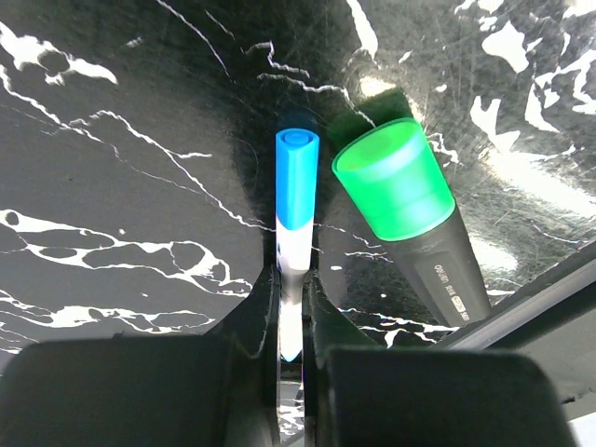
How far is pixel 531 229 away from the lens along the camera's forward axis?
5.36 inches

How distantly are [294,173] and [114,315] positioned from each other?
4.93 inches

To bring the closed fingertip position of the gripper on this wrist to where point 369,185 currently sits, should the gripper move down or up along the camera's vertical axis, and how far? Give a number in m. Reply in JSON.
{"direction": "up", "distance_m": 0.031}

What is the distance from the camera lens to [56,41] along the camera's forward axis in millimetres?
89

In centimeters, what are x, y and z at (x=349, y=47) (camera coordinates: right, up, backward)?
(1.3, 4.5, -9.1)

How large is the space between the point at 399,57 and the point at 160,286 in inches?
5.04

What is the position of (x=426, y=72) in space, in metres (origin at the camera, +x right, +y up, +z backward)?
(0.033, 0.041, -0.095)

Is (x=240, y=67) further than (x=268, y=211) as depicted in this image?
No

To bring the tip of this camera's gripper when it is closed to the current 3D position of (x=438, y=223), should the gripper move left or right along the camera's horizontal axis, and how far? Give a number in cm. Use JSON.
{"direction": "right", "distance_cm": 4.5}

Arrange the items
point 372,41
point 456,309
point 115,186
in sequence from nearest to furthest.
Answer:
point 372,41 < point 115,186 < point 456,309

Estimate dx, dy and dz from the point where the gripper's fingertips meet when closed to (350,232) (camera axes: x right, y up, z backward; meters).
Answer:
(0.021, 0.017, 0.013)

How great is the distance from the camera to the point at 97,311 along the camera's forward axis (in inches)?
6.68

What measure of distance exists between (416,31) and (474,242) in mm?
85

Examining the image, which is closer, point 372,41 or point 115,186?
point 372,41

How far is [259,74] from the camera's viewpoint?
3.74 inches

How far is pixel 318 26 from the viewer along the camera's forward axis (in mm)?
87

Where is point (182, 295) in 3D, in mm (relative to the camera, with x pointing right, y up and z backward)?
(-52, -31, -162)

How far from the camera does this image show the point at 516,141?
110 mm

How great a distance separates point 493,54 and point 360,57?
0.03m

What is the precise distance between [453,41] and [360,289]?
0.10 metres

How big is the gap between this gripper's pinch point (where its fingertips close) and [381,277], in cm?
3.8

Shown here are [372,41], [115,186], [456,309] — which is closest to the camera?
[372,41]

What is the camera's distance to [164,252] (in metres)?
0.14

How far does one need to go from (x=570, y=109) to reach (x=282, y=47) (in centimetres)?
8.3

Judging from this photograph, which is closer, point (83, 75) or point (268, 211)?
point (83, 75)

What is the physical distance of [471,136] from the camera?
10.9 cm

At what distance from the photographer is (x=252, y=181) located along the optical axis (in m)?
0.12
